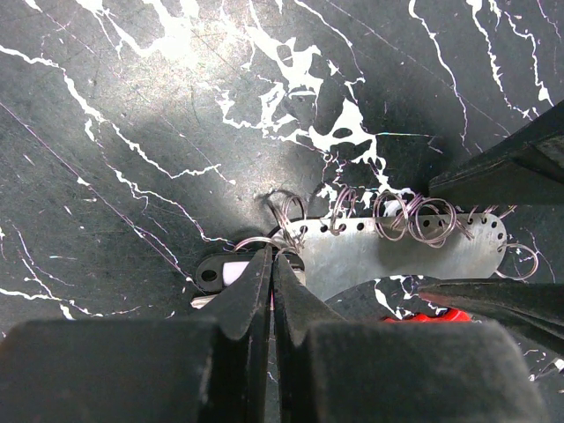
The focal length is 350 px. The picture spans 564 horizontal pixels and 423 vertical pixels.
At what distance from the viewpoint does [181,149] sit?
0.464ft

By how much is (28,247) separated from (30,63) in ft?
0.22

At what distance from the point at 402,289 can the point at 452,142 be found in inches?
3.29

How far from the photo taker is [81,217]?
13.6 cm

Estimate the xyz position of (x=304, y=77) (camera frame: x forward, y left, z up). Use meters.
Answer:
(0.150, -0.012, 0.059)

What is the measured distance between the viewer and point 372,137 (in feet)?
0.54

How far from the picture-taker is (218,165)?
0.483 feet

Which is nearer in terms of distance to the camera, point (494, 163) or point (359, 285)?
point (494, 163)

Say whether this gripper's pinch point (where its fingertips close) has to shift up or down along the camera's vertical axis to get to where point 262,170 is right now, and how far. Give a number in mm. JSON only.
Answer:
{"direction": "up", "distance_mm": 38}

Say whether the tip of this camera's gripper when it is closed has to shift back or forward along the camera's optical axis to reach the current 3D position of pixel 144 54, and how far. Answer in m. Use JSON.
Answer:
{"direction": "back", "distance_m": 0.020}

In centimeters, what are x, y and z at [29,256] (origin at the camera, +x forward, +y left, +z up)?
(13.3, 9.6, -1.7)

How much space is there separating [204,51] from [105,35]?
3.6 centimetres

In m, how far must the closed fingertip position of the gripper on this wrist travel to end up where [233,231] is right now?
0.02

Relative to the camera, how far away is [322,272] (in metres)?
0.17

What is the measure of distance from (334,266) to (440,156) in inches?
3.16

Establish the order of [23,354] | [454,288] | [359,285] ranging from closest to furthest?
[23,354] → [454,288] → [359,285]

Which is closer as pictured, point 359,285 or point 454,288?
point 454,288

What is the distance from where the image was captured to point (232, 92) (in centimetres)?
14.2

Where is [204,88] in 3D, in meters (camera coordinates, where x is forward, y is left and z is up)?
(0.139, 0.028, 0.050)

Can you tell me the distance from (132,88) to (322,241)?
10.5cm

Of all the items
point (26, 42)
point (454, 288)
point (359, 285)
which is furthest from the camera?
point (359, 285)

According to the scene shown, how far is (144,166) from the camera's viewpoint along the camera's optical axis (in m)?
0.14

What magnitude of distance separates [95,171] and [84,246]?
31 mm

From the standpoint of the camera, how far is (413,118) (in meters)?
0.17

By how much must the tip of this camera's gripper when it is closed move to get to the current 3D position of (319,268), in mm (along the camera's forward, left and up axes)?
(22, -23, -8)

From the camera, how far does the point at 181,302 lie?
15.6 centimetres
